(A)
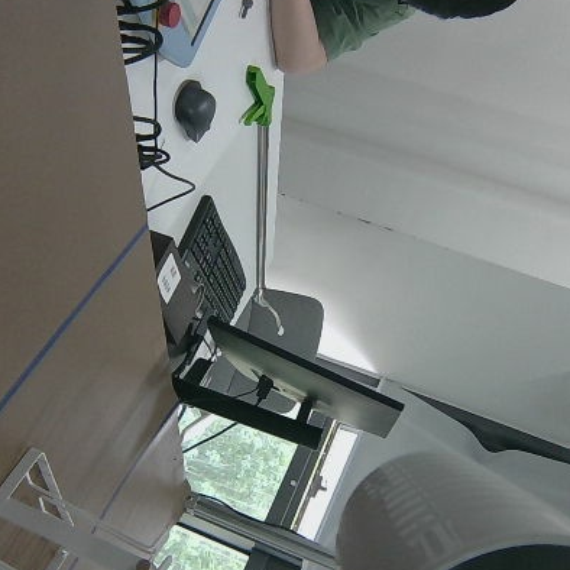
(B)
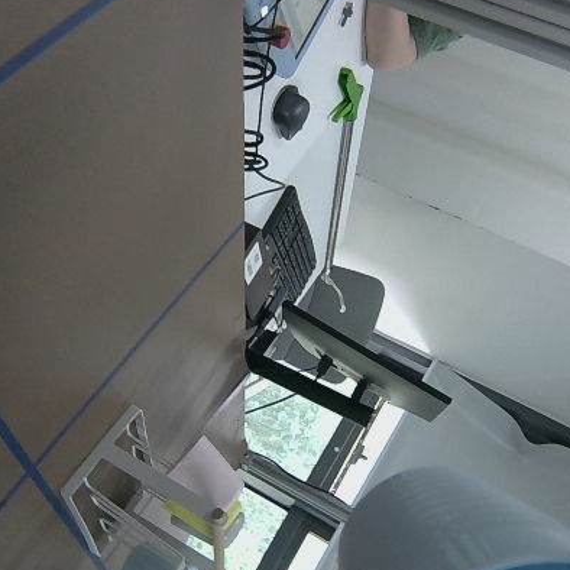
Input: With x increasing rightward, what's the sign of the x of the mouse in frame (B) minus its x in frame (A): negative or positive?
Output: Positive.
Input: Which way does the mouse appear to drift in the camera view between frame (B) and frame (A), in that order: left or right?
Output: Left.
